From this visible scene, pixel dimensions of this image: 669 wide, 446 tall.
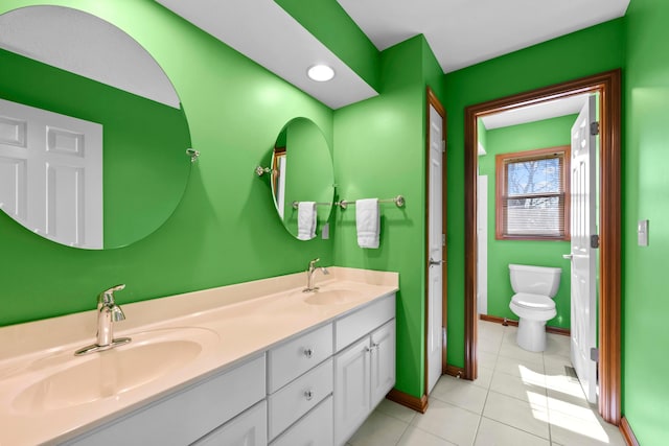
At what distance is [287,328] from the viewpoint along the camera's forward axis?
1045mm

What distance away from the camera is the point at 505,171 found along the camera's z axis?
3275 mm

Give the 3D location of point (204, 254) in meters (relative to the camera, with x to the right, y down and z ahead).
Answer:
(-0.60, 0.14, 1.24)

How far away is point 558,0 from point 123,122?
2.27 metres

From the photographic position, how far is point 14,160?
2.60 feet

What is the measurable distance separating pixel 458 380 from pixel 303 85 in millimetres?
2410

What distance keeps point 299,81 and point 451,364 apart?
2.36m

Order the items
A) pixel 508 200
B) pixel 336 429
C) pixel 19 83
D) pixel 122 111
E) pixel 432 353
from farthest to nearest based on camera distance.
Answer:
1. pixel 508 200
2. pixel 432 353
3. pixel 336 429
4. pixel 122 111
5. pixel 19 83

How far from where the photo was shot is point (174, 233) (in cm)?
114

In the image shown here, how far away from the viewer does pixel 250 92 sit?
147 centimetres

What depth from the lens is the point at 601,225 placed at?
5.38 feet

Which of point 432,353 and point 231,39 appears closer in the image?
point 231,39

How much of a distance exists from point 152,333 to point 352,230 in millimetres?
1337

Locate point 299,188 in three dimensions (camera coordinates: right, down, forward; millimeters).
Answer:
(-228, -224, 1750)

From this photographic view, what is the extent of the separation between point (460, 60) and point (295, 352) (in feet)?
7.47

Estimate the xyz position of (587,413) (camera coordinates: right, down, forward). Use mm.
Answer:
(1579, 1185, 1678)

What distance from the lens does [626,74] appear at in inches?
61.4

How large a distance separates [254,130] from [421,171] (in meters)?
1.03

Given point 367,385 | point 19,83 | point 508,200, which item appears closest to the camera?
point 19,83

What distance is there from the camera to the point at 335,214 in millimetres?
2084

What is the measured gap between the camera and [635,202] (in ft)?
4.65

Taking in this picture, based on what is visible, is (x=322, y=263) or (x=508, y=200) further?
(x=508, y=200)
